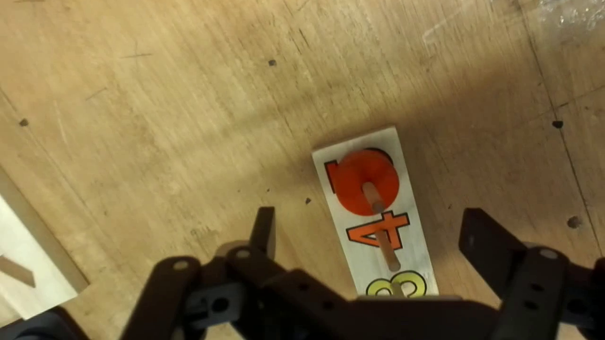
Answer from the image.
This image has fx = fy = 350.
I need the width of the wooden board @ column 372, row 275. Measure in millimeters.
55
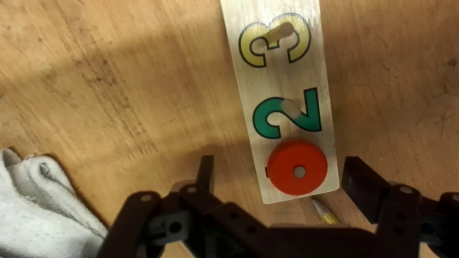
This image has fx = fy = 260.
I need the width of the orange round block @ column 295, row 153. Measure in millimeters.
37
